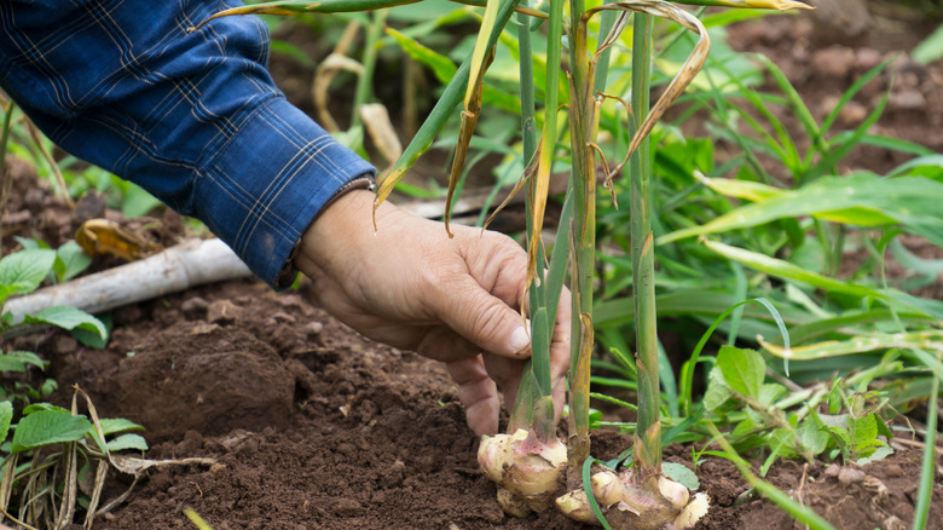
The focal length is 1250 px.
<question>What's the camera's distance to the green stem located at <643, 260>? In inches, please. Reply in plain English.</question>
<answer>Somewhere near 22.9 inches.</answer>
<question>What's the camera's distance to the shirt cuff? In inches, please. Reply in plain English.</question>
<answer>Somewhere near 28.6 inches.</answer>
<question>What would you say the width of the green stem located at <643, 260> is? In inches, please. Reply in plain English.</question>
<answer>Approximately 0.4 inches.</answer>
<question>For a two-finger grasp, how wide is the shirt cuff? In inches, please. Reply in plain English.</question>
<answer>I'd say 2.7 inches.</answer>
